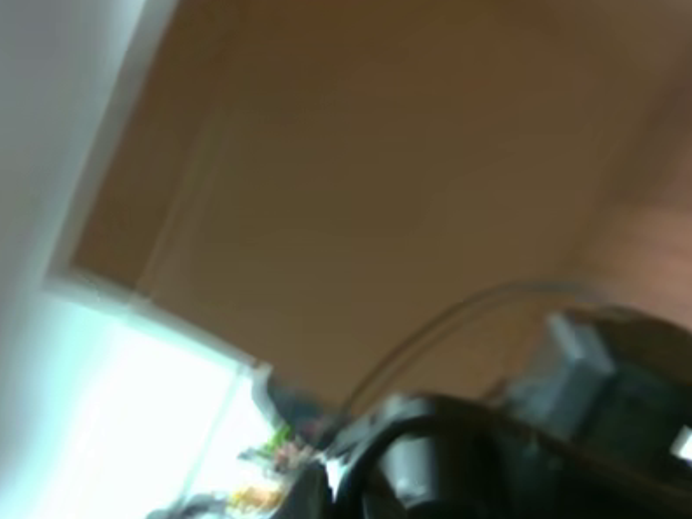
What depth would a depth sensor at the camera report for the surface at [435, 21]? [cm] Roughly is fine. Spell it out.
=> eighty-four centimetres
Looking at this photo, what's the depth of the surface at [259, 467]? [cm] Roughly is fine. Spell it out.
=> two hundred twenty-eight centimetres
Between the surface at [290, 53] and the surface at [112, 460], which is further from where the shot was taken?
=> the surface at [112, 460]
